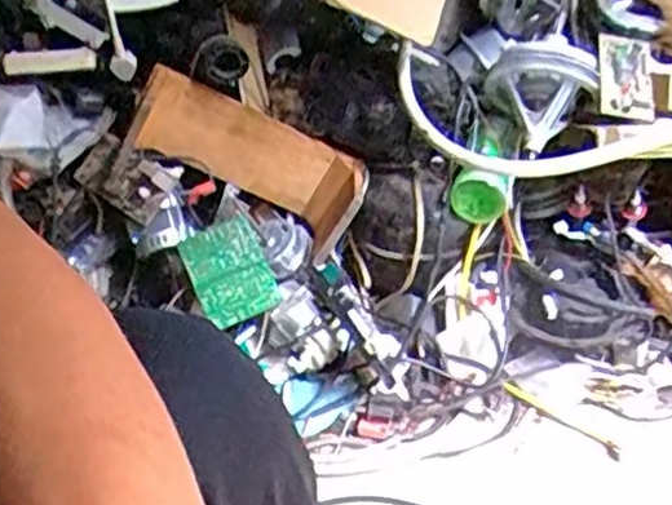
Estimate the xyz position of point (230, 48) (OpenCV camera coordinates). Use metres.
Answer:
(-0.129, -0.250, 1.002)

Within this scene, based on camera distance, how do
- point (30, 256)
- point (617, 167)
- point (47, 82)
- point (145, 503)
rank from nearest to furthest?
point (145, 503)
point (30, 256)
point (617, 167)
point (47, 82)

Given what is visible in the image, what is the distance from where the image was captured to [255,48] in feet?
3.378

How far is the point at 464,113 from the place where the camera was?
3.269ft

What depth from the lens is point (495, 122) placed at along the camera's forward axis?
106.6 centimetres

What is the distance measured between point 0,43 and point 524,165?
2.083 ft

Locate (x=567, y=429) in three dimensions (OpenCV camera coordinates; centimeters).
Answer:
(27.9, 21.3, 100.5)

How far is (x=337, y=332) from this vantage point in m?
1.038

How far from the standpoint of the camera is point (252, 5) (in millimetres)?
997

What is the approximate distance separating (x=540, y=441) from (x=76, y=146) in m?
0.703

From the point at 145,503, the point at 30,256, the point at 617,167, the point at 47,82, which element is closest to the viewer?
the point at 145,503

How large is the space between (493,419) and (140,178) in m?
0.522

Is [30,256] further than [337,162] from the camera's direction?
No

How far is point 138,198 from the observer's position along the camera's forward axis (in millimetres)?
1019

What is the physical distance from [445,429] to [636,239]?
34.1 centimetres

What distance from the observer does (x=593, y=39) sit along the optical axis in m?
1.001

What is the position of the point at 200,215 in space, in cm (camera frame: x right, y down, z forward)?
(-17.3, -4.8, 105.2)

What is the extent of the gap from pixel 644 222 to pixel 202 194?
0.554m

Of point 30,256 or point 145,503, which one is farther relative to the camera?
point 30,256

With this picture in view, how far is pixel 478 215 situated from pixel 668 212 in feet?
0.769

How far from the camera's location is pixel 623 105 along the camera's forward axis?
3.072 feet

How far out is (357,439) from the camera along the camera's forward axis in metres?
0.994

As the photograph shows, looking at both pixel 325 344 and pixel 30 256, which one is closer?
pixel 30 256
